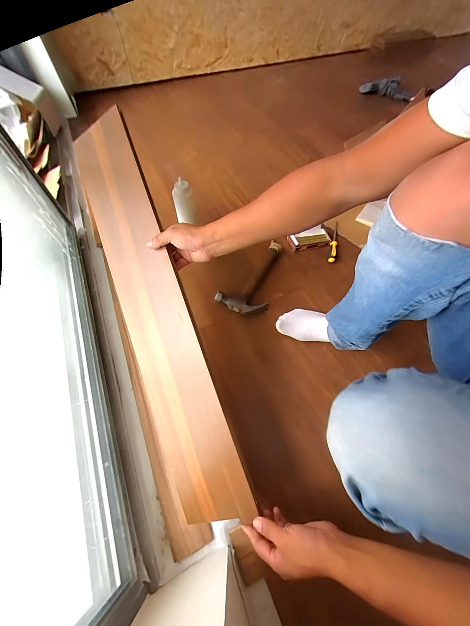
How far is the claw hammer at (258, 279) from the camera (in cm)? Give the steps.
Opposite edges: (217, 302), (280, 244)
Real size across the line of sight ≈ 26.6 cm
Apparent size = √((280 − 217)² + (302 − 244)²) = 86 px
Focal length ≈ 230 px
Depth = focal length × real size / apparent size = 230 × 26.6 / 86 = 71.1 cm
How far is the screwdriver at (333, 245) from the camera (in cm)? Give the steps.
Opposite edges: (337, 222), (330, 263)
Real size across the line of sight ≈ 14.4 cm
Apparent size = √((337 − 330)² + (263 − 222)²) = 42 px
Depth = focal length × real size / apparent size = 230 × 14.4 / 42 = 78.9 cm
